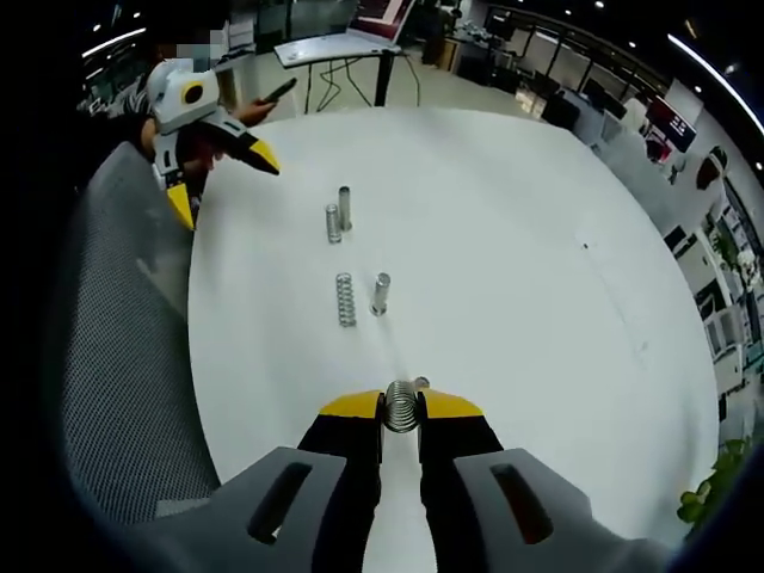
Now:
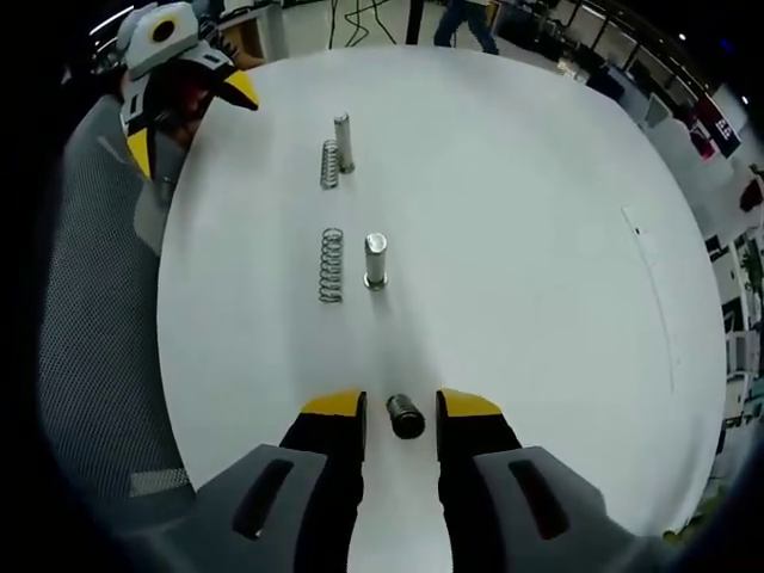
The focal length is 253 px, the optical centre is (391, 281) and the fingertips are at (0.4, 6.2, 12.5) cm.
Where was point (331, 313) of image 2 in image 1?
[348, 335]
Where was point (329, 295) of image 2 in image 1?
[347, 321]
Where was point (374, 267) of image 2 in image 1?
[379, 298]
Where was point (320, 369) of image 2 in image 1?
[344, 379]
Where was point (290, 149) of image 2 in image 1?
[298, 209]
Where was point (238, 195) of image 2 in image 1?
[258, 246]
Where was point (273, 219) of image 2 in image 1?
[293, 266]
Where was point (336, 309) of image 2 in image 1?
[352, 332]
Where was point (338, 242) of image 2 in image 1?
[348, 283]
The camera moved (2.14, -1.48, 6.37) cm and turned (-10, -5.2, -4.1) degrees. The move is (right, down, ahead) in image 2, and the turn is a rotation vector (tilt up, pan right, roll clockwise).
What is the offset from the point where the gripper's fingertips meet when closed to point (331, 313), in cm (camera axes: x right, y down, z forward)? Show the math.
Same point in image 1: (348, 335)
Lens distortion: small
Without the rotation = (348, 335) rotated by (10, 5.2, 4.1) degrees = (370, 287)
Shift in x = 370 - 331 = 39 px
Pixels from centre = 370 - 391 = -21 px
Depth = (focal length · move right - pixels from centre · move ahead) / shift = (253 · 2.14 - (-21) · 6.37) / 39 = (541.42 - (-133.77)) / 39 = 675.19 / 39 = 17.3 cm
Right of the camera ≈ -4.3 cm
Down from the camera ≈ 2.2 cm
Offset = (right, down, depth) - fingertips = (-4.3, 2.2, 17.3) - (0.4, 6.2, 12.5) = (-4.7, -4.0, 4.8) cm
Between the fingers? no
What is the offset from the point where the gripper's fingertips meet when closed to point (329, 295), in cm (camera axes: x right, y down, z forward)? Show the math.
Same point in image 1: (347, 321)
Lens distortion: small
Without the rotation = (347, 321) rotated by (10, 5.2, 4.1) degrees = (370, 274)
Shift in x = 370 - 329 = 41 px
Pixels from centre = 370 - 391 = -21 px
Depth = (focal length · move right - pixels from centre · move ahead) / shift = (253 · 2.14 - (-21) · 6.37) / 41 = (541.42 - (-133.77)) / 41 = 675.19 / 41 = 16.5 cm
Right of the camera = (x - centre x) · depth / focal length = (329 - 391) · 16.5 / 253 = -4.0 cm
Down from the camera = (y - centre y) · depth / focal length = (295 - 281) · 16.5 / 253 = 0.9 cm
Offset = (right, down, depth) - fingertips = (-4.0, 0.9, 16.5) - (0.4, 6.2, 12.5) = (-4.4, -5.3, 4.0) cm
Between the fingers? no
